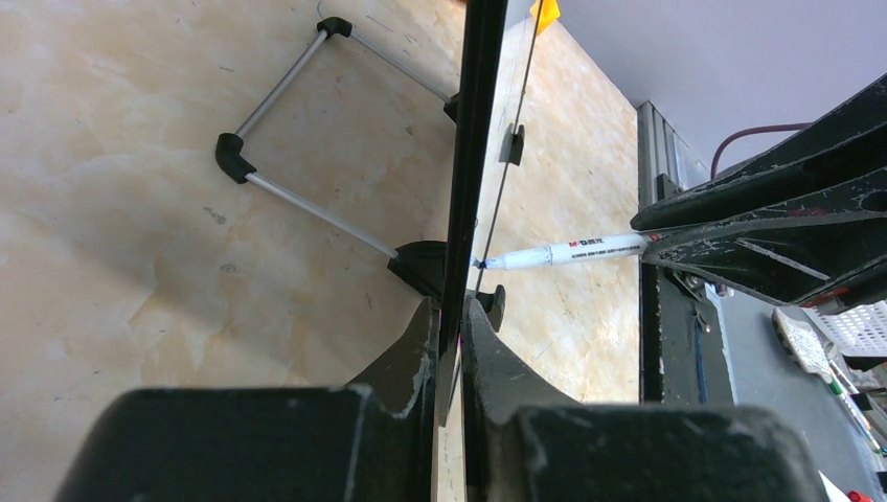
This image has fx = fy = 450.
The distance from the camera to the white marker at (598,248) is 199 mm.
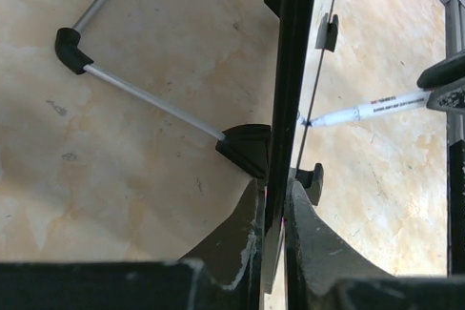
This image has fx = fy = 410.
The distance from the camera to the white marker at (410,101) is 246 mm.
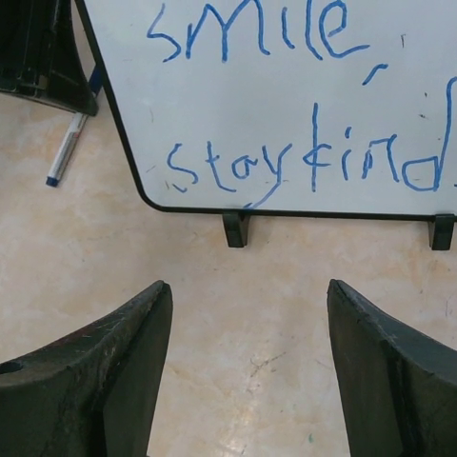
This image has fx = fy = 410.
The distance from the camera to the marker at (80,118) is 397 mm.
